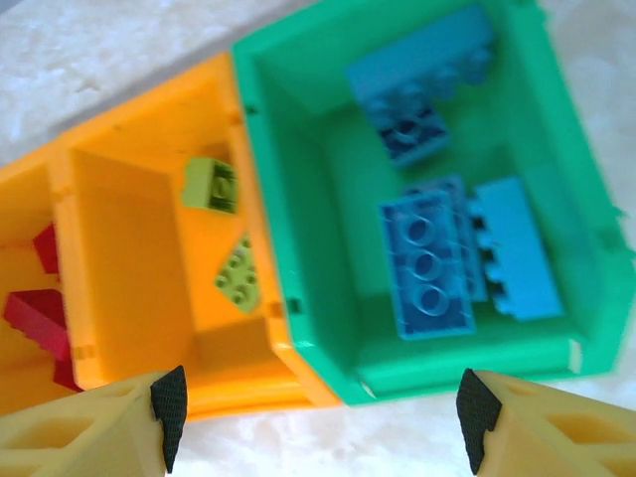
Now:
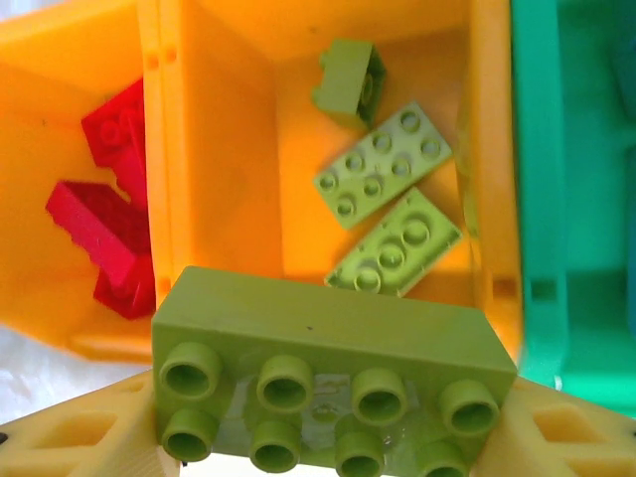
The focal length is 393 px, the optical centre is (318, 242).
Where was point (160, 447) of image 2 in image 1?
on the gripper
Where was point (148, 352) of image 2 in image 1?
hidden
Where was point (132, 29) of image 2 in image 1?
[50, 175]
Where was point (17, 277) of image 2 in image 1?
out of view
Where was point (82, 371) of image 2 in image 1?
hidden
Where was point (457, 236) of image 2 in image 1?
hidden
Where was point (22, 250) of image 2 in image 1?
out of view
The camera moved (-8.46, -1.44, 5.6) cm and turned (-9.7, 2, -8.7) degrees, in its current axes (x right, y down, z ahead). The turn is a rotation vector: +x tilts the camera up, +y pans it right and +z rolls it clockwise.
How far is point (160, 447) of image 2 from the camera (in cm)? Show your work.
Same point in image 1: it moves with the camera, so can't triangulate
Depth: about 8.1 cm
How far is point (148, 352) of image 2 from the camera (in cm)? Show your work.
Same point in image 1: hidden, so can't triangulate
Depth: about 20.8 cm
